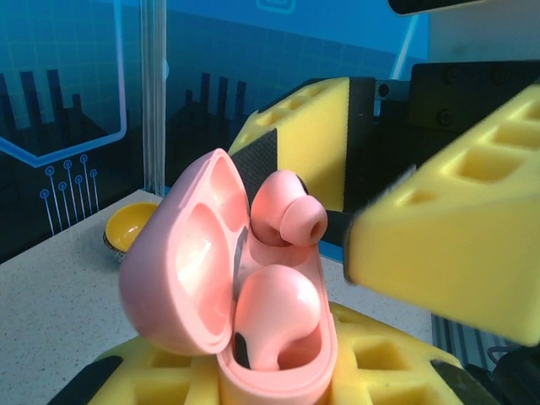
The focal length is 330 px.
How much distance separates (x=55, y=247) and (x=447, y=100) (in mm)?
671

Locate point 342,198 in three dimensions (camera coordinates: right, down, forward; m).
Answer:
(0.032, -0.001, 0.146)

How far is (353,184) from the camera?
148 millimetres

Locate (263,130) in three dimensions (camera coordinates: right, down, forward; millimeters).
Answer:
(-2, -25, 116)

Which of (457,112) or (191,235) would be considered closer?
(191,235)

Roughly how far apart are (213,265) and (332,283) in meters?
0.60

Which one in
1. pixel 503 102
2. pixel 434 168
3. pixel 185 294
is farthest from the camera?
pixel 503 102

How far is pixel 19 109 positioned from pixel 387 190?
584mm

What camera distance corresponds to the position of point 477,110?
114 mm

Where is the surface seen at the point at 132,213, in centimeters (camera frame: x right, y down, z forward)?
(-24.9, 2.0, 59.0)

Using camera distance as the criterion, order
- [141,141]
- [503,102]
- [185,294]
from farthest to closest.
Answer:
[141,141], [503,102], [185,294]

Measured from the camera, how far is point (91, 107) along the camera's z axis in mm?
627

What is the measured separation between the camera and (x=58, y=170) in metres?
0.60

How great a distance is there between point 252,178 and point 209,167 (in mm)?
40

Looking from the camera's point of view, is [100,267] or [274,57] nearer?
[100,267]

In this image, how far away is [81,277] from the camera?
546 mm

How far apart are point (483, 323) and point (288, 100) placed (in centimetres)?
10.1

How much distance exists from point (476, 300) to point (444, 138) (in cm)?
8.6

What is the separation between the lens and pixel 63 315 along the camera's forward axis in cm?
47.7

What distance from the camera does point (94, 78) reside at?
2.007 ft

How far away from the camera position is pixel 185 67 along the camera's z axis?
710 millimetres

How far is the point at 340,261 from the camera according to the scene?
70.0cm

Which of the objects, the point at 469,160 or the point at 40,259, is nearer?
the point at 469,160
